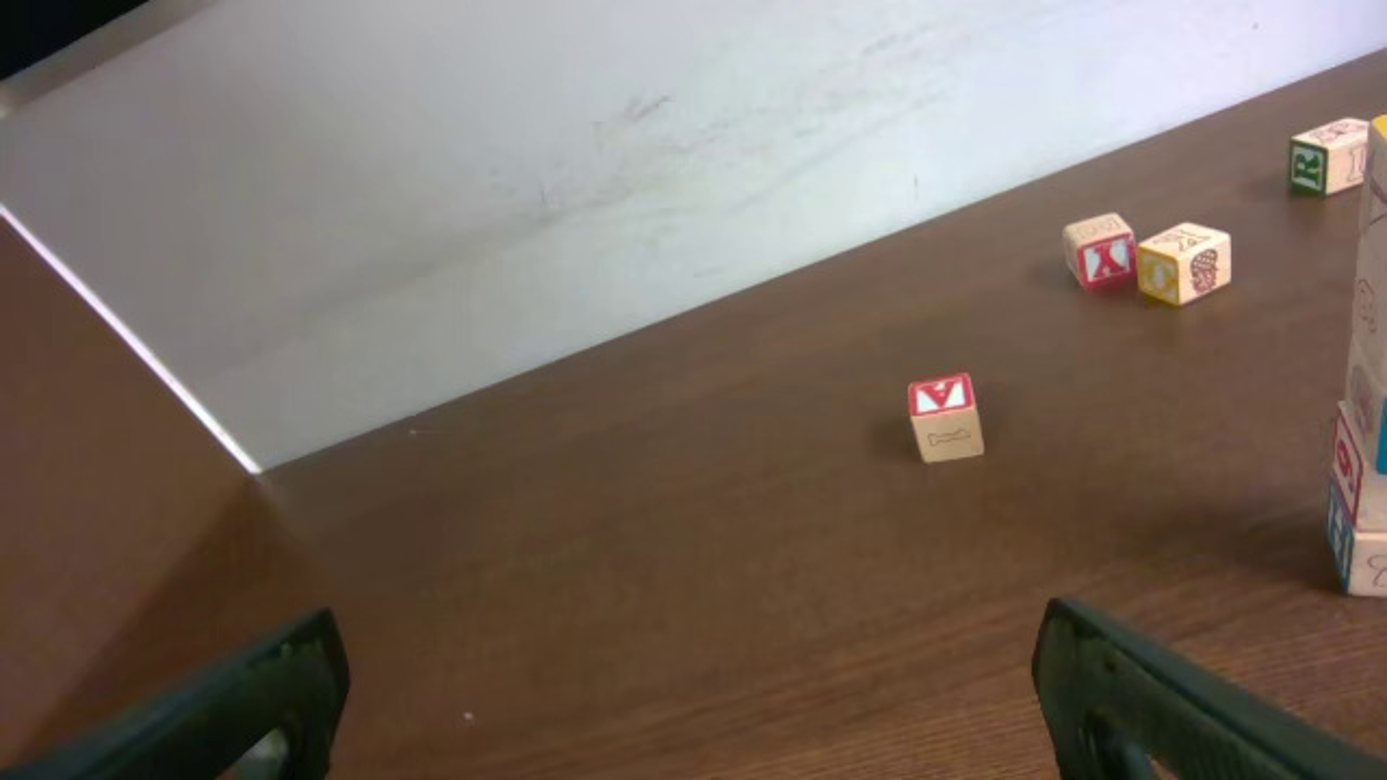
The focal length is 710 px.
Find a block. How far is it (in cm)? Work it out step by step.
Position in the image: (945, 421)
Opposite edges: (938, 380), (953, 459)
Span in pixels = sqrt((953 - 938)**2 + (459 - 380)**2) = 80 px
True span ~ 4.0 cm
Depth = focal length * true span / span in pixels = 710 * 4.0 / 80 = 35.5 cm
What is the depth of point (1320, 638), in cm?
22.1
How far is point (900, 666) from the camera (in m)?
0.27
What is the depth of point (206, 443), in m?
0.70
